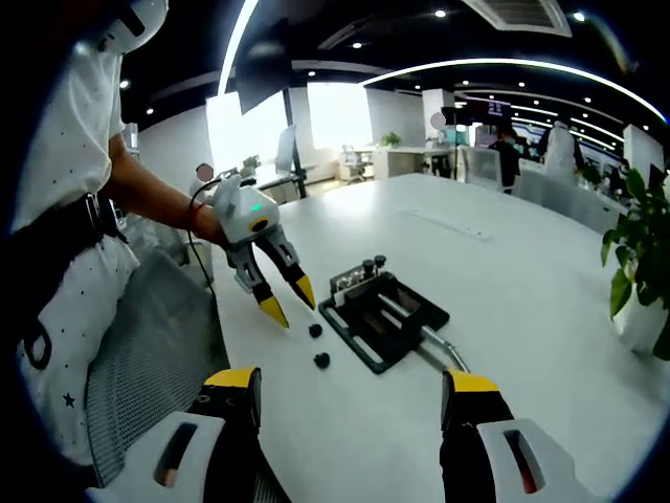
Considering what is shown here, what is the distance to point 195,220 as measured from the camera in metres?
0.272

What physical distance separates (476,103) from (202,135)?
4.465 meters

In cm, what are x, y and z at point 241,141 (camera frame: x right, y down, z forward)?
(-200.7, -239.2, 343.6)

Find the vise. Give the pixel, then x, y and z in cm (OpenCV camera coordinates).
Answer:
(382, 315), at (4.8, 6.4, 28.3)

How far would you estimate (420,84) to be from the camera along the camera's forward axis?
4101 mm

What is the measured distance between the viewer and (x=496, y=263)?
0.390m

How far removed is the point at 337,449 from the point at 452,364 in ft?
0.538

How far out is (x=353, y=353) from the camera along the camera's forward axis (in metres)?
0.268

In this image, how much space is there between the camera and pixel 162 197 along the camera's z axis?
24.4 centimetres

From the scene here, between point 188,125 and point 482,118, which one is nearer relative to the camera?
point 482,118

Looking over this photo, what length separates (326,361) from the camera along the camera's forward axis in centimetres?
25.1

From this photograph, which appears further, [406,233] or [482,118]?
[482,118]

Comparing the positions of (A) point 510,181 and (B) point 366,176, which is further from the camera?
(B) point 366,176

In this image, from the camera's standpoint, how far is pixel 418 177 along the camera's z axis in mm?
1146

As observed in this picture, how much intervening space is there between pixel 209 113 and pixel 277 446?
4749 mm

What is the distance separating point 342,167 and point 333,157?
336 millimetres

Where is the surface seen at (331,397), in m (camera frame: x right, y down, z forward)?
(-0.016, 0.145, 0.217)

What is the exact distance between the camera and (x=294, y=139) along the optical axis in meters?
0.886
